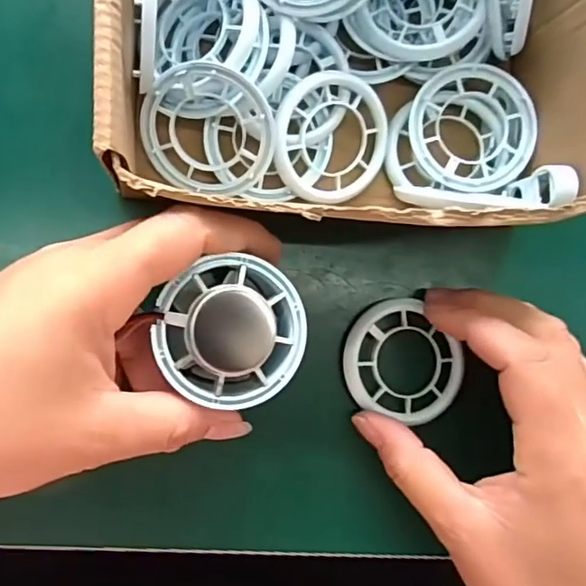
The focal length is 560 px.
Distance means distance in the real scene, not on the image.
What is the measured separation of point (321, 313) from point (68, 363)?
127 millimetres

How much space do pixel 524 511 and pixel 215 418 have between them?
121 millimetres

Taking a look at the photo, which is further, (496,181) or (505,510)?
(496,181)

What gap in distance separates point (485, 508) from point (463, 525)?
1.1 cm

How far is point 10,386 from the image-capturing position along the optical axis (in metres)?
0.161

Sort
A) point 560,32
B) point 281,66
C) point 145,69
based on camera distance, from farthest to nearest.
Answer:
point 560,32 > point 281,66 > point 145,69

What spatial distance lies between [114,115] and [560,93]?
19.2cm

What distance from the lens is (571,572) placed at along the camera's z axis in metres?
0.218

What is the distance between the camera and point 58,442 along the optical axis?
171 millimetres

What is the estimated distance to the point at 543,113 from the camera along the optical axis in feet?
0.855

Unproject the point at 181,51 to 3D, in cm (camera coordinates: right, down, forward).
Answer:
(-5.0, -10.9, 24.0)

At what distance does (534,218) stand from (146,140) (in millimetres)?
155

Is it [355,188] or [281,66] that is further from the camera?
[355,188]

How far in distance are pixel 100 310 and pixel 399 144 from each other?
0.535 feet

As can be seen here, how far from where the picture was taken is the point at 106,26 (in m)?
0.171

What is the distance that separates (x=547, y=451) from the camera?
0.221 m

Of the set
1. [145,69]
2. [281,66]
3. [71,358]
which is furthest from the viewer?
[281,66]

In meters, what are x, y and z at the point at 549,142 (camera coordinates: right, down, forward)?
(0.111, -0.067, 0.257)

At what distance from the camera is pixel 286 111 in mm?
235

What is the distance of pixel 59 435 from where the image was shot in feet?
0.557

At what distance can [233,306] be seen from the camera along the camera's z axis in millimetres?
200

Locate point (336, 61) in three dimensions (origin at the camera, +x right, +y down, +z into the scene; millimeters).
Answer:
(19, -104, 248)
